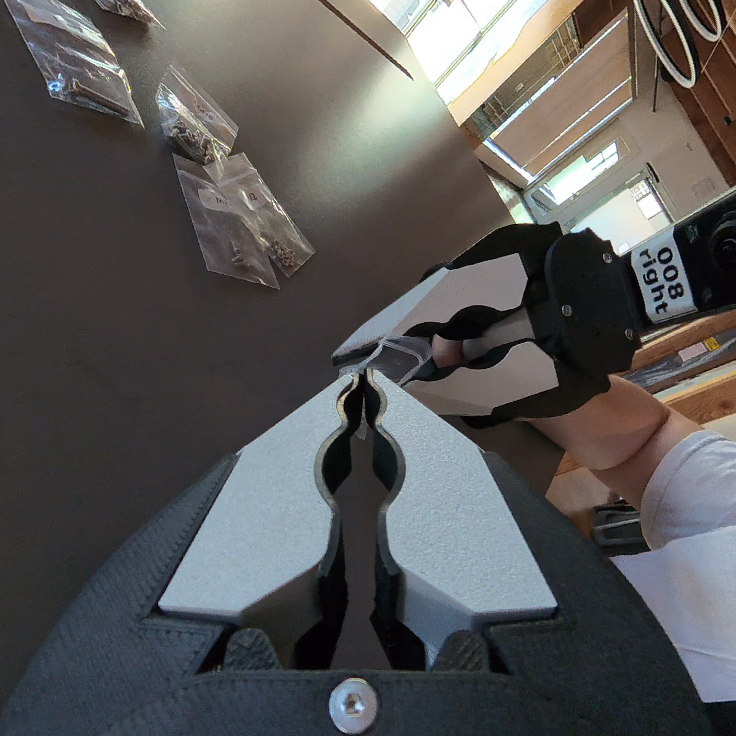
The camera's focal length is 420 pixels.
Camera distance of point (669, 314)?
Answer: 20.3 cm.
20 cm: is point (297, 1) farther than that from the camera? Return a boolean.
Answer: True
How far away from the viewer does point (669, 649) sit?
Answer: 5.5 cm.
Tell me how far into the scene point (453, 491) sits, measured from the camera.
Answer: 8.3 cm.
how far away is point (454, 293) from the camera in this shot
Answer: 18.8 cm.
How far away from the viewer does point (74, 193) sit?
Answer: 15.8 cm.
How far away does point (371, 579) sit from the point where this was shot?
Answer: 16.5 cm.
